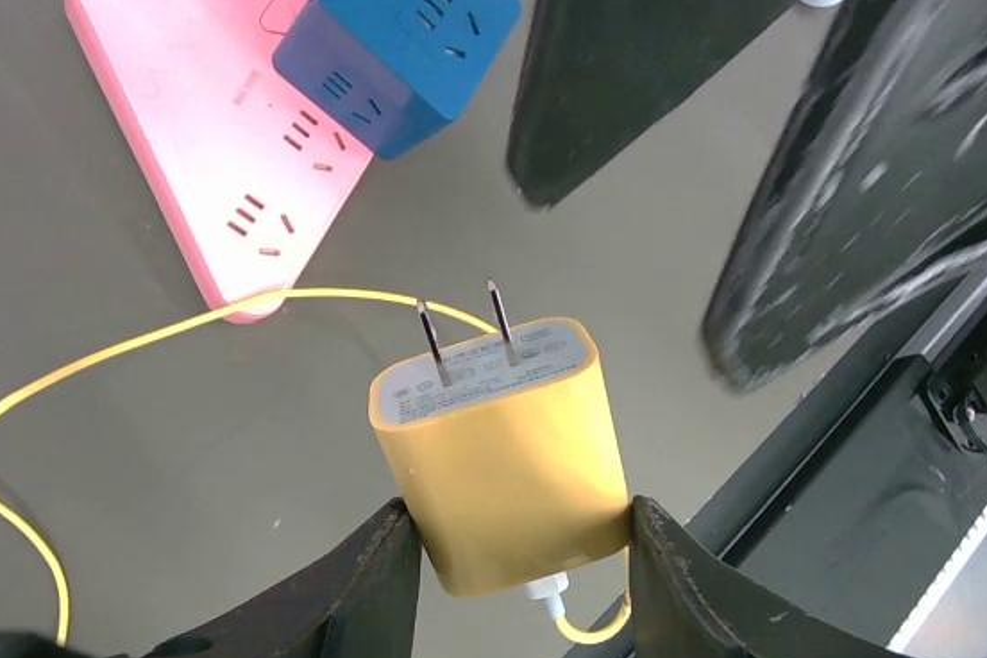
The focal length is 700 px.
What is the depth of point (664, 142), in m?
0.383
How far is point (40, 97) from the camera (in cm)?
26.9
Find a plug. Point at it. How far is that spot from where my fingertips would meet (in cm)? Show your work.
Where the fingertips would meet: at (523, 516), depth ~ 14.9 cm
Plug: at (496, 433), depth ~ 12.0 cm
Ahead = object depth - fingertip depth = 12.0 - 14.9 = -2.9 cm
Right of the fingertips ~ -0.5 cm
Down from the fingertips ~ -1.8 cm
Straight-line distance = sqrt(ahead**2 + right**2 + down**2) = sqrt((-2.9)**2 + (-0.5)**2 + (-1.8)**2) = 3.4 cm
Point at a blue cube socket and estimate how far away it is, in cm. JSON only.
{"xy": [392, 67], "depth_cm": 23.3}
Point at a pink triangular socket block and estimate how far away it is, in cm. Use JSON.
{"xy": [253, 174], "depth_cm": 26.5}
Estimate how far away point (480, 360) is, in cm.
12.9
